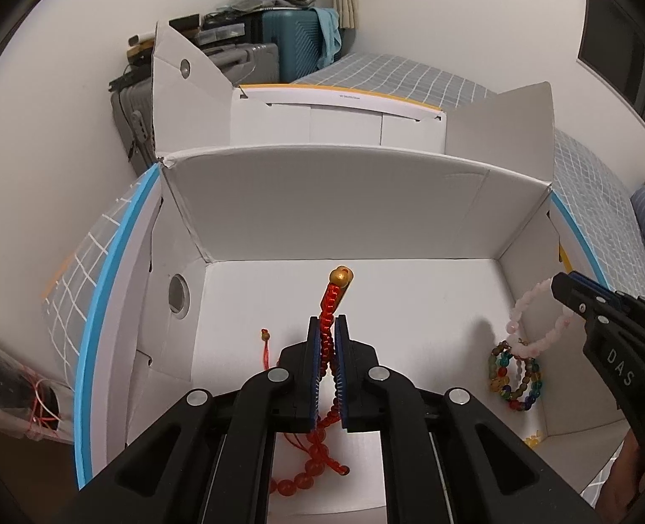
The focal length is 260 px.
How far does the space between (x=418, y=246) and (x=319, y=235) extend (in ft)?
0.31

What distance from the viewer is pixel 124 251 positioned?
102 millimetres

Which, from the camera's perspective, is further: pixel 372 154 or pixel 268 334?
pixel 268 334

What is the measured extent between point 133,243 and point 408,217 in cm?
19.3

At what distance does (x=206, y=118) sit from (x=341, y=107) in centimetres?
20.2

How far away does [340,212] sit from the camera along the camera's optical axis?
19.1cm

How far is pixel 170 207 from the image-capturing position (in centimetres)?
15.4

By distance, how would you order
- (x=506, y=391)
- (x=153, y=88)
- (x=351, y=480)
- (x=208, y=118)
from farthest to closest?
(x=208, y=118) > (x=506, y=391) > (x=351, y=480) > (x=153, y=88)

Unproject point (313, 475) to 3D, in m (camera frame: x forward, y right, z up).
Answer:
(0.133, -0.007, -0.146)

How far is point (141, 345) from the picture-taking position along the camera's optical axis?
0.11 metres

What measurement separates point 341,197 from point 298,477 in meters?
0.20

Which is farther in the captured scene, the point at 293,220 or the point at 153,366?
the point at 293,220

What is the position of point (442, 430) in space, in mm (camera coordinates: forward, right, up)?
(59, 36, -50)

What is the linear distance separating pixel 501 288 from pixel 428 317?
0.354 feet

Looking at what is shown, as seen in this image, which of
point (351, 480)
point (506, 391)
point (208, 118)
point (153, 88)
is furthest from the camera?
point (208, 118)

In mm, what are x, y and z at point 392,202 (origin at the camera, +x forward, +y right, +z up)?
(185, 52, 45)

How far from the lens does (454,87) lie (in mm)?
683

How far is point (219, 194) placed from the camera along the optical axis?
0.17 meters

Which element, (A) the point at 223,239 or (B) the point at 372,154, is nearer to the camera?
(B) the point at 372,154

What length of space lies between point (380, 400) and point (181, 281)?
0.550 feet

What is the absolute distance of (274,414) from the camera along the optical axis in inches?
2.56

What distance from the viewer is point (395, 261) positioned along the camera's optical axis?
24.5 cm

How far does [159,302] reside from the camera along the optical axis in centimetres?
14.0
